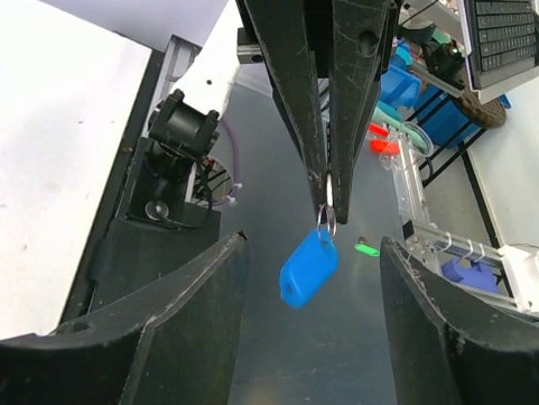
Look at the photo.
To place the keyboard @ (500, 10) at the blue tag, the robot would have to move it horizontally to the left in the image.
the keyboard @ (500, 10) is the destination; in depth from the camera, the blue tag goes farther
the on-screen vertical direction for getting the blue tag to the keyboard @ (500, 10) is up
